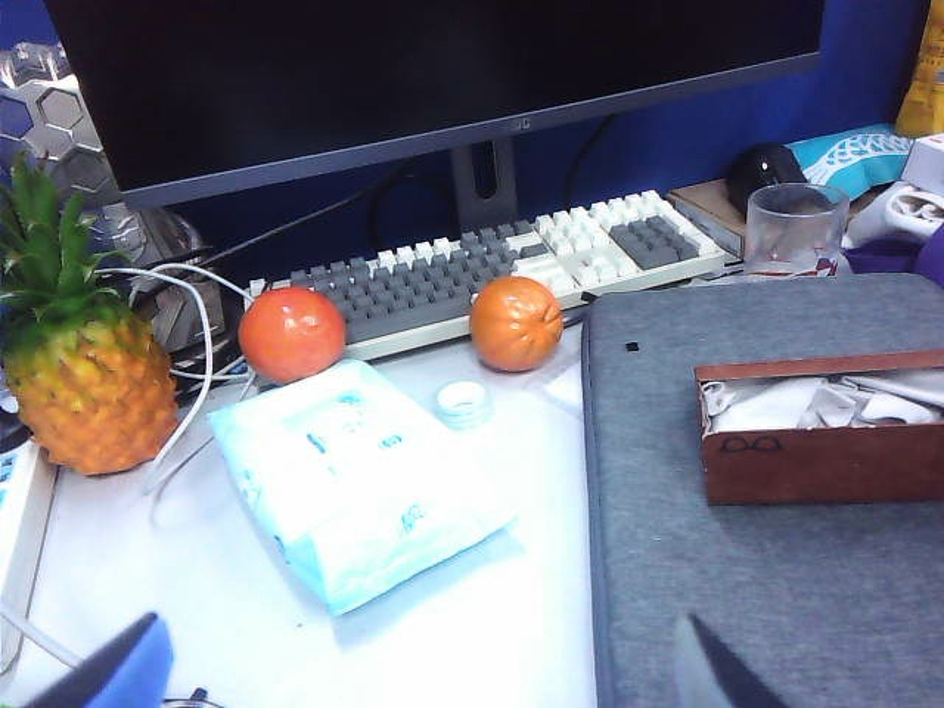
**Question:** Identify the one closer to the camera: the tape roll or the tissue pack. Return JSON.
**Answer:** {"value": "tissue pack"}

**Question:** Would the tissue pack make it through a 200 mm-wide passage? Return JSON.
**Answer:** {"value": true}

